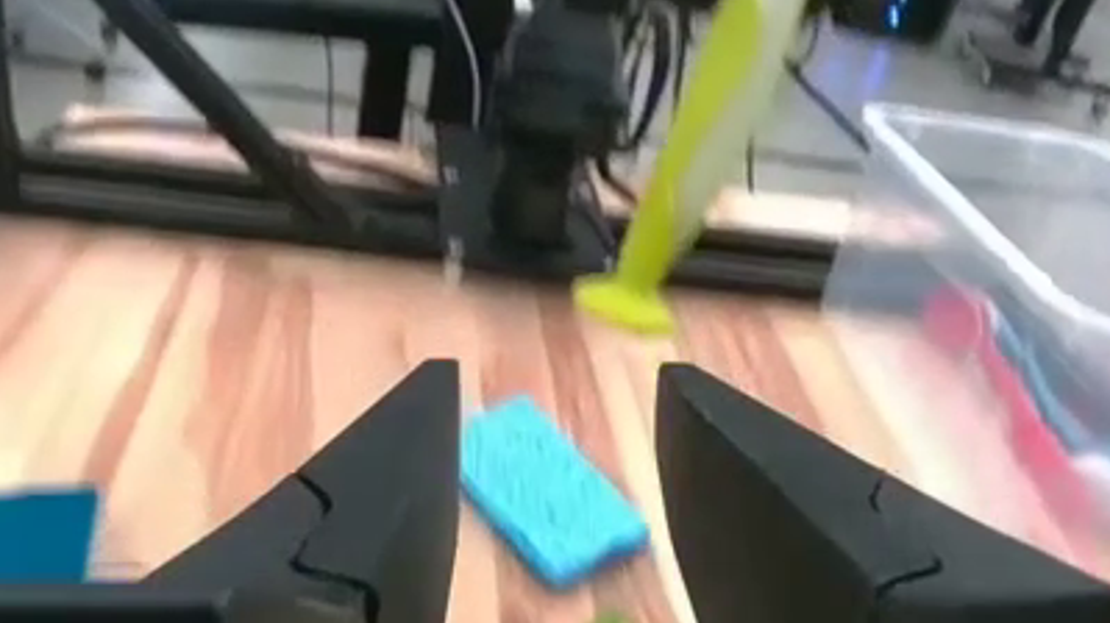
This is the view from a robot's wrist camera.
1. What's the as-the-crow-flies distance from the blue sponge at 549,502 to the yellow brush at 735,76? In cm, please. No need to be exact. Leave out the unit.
24
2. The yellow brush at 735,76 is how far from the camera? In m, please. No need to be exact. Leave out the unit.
0.28
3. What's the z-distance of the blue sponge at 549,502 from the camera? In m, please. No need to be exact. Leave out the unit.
0.44
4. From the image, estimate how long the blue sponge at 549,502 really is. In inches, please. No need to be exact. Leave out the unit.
4
